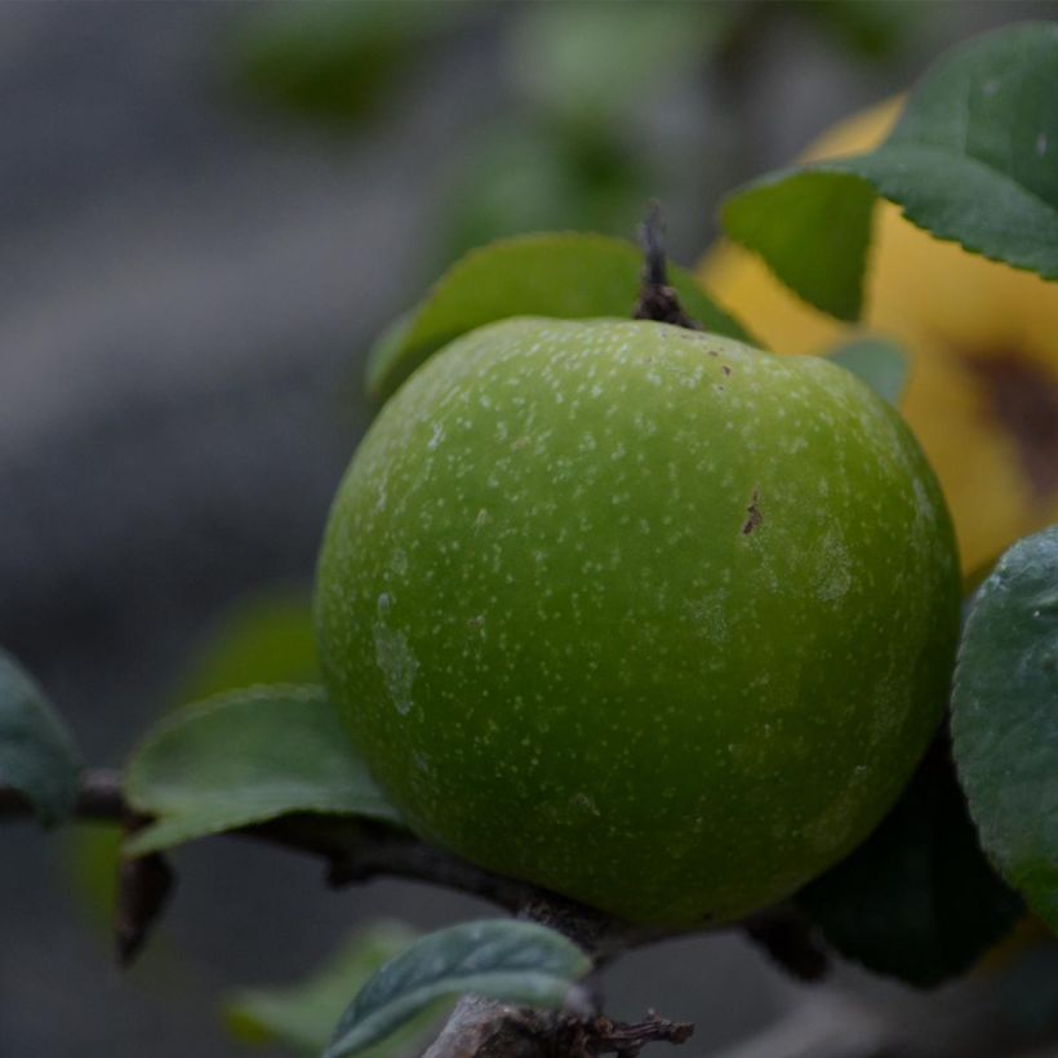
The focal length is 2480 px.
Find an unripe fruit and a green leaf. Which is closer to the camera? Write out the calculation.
Unripe fruit: at (641, 613), depth ≈ 17.7 cm
Green leaf: at (528, 294), depth ≈ 21.6 cm
Compare the depths: 17.7 < 21.6
Closer: unripe fruit
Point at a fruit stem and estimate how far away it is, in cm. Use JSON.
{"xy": [657, 276], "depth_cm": 19.9}
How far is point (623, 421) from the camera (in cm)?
18.2
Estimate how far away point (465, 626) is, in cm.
18.1
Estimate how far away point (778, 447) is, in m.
0.182
